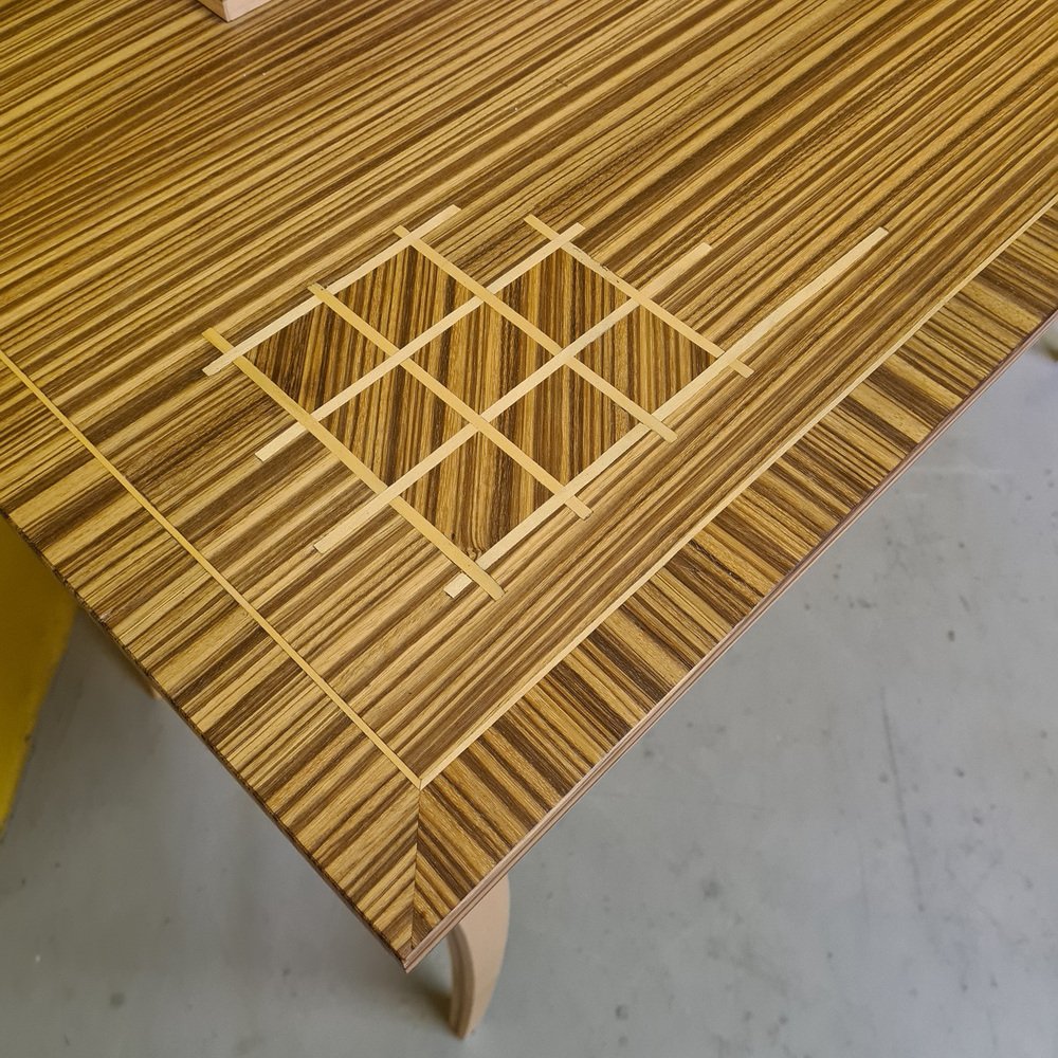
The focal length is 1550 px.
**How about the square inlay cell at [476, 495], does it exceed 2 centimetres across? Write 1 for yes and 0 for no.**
1

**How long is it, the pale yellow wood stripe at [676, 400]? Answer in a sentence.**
The longest side of the pale yellow wood stripe at [676, 400] is approximately 28.0 centimetres.

